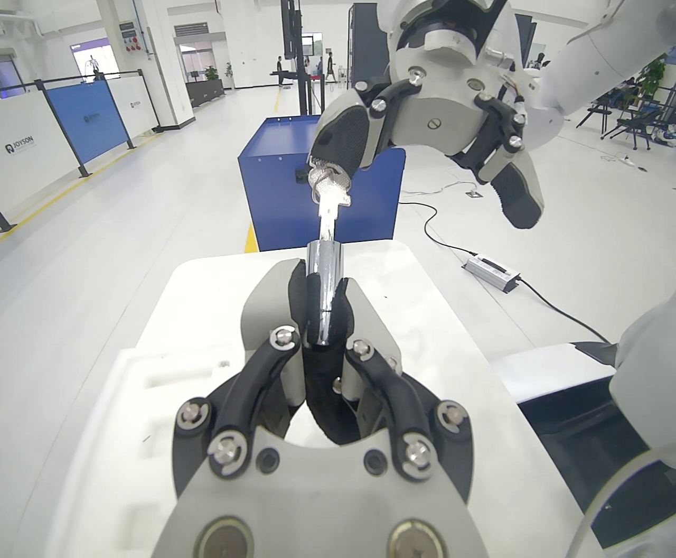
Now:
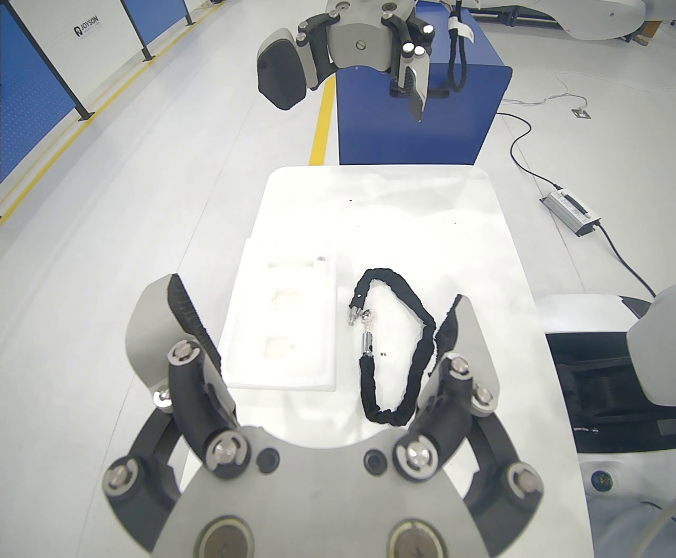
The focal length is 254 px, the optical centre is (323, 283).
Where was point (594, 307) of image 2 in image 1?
[552, 360]
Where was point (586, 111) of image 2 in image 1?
[478, 192]
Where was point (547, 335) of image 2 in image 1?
[519, 404]
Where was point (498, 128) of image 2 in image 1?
[408, 213]
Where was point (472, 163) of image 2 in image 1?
[390, 237]
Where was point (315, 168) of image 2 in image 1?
[231, 256]
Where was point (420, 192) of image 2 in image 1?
[344, 269]
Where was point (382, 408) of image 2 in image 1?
out of view
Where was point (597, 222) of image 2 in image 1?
[517, 277]
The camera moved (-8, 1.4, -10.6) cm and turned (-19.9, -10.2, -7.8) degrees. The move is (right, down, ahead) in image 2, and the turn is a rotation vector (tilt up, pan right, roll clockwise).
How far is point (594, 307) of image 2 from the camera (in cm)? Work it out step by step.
Same point in image 1: (552, 360)
Lens distortion: too large to triangulate
Depth ≈ 70.2 cm
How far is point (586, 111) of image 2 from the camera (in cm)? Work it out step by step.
Same point in image 1: (478, 192)
Lens distortion: too large to triangulate
Depth ≈ 181.0 cm
